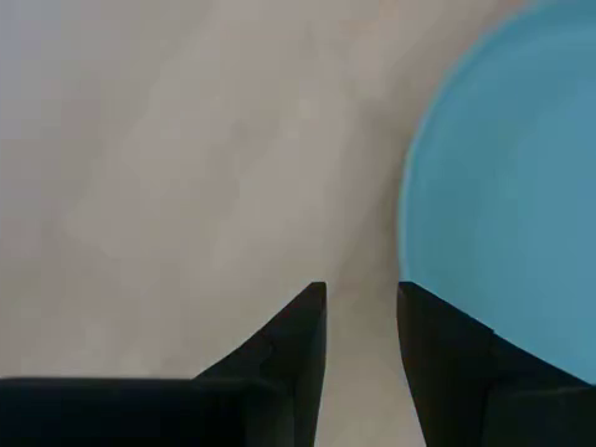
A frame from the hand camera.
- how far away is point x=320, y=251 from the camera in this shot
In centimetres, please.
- Approx. 17.0 cm.
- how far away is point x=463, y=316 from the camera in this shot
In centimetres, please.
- Approx. 8.1 cm.
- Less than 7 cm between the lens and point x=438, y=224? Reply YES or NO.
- NO.
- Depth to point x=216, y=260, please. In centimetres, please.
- Approx. 16.8 cm.
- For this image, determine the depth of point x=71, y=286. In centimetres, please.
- Approx. 16.5 cm.
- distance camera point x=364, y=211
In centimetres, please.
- Approx. 17.1 cm.
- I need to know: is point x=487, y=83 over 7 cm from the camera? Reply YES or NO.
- YES.
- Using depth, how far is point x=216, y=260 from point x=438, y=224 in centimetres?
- Approx. 9.1 cm.
